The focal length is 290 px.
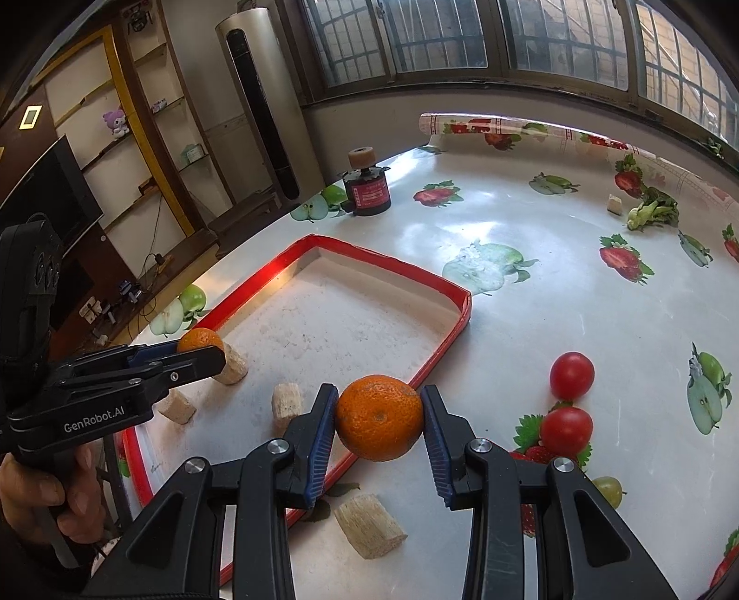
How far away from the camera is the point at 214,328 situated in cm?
26.5

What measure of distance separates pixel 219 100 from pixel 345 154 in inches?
42.31

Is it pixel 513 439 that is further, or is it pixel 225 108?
pixel 225 108

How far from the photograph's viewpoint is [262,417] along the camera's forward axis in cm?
19.7

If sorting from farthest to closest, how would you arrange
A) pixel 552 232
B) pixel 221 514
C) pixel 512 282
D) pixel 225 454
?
pixel 552 232, pixel 512 282, pixel 225 454, pixel 221 514

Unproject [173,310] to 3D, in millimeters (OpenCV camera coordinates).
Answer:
(-259, 10, 312)

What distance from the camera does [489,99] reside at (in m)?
0.97

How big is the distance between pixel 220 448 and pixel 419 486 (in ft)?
0.51

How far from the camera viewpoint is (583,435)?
0.12 m

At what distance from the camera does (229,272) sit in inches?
13.58

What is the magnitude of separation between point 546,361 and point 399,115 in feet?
5.24

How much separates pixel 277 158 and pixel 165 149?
79.8cm

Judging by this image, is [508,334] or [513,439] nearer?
[513,439]

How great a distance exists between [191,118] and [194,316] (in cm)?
187.4

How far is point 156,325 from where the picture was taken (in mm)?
300

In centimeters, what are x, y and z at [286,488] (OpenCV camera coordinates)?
(-2.3, 5.0, 6.2)

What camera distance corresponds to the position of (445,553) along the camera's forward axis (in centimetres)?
10.8

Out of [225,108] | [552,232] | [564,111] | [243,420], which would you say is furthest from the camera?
[225,108]

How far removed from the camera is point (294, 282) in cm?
30.8

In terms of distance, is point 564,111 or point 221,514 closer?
point 221,514

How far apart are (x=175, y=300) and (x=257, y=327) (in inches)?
6.14

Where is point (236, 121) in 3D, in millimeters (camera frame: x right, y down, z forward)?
(-990, -1341, 1657)

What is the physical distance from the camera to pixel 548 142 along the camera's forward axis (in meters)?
0.39
